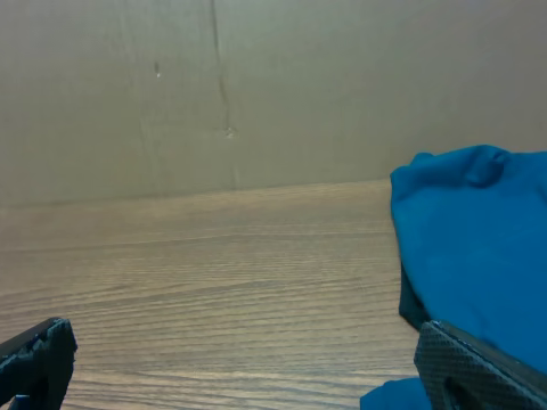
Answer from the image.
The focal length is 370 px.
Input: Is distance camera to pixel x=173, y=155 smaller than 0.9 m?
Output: Yes.
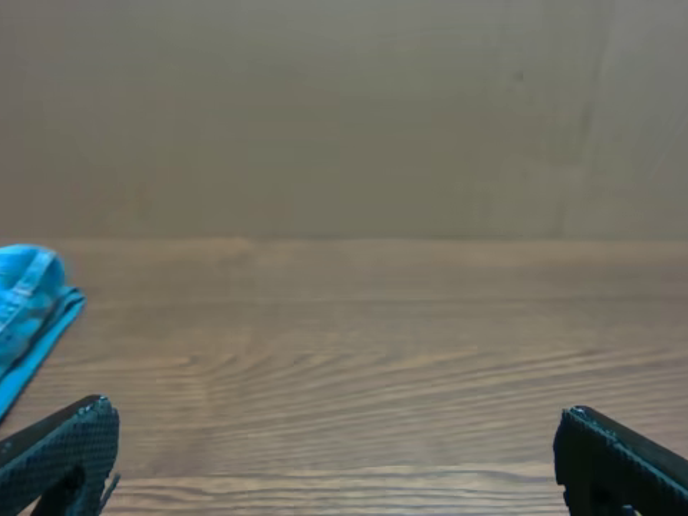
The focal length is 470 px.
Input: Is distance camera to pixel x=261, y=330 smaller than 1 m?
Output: Yes.
